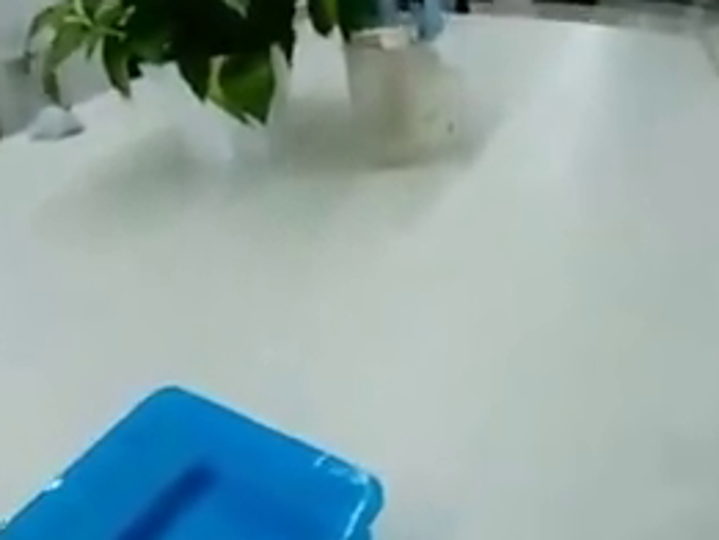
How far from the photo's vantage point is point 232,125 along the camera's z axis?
0.755 m

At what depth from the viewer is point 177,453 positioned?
0.261 meters

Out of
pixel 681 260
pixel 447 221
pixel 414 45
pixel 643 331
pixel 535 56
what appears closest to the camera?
pixel 643 331

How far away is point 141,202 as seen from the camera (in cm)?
56.9

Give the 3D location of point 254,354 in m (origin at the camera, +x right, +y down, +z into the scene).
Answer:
(-0.066, 0.053, 0.359)

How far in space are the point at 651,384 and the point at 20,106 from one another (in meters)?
3.086

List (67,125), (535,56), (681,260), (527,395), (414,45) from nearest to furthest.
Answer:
(527,395)
(681,260)
(414,45)
(67,125)
(535,56)

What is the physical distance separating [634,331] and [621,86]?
63.9 centimetres

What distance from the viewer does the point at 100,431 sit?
0.306 m

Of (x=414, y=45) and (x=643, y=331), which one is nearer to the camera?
(x=643, y=331)

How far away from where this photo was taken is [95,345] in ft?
1.232

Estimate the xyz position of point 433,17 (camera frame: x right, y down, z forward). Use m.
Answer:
(0.086, -0.286, 0.613)

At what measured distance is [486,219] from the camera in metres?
0.485

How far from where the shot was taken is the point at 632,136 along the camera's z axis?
2.096ft

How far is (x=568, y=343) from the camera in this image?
343 millimetres

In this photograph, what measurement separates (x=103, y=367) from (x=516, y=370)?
0.263m

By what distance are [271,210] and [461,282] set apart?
0.205 m

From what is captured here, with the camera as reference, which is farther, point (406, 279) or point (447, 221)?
point (447, 221)

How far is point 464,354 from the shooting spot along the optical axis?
34.5 cm

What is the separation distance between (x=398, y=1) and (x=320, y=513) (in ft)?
1.876

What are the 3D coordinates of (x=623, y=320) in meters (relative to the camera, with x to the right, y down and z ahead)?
(0.175, 0.034, 0.356)

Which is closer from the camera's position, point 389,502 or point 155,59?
point 389,502

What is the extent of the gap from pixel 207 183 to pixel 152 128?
0.270 metres
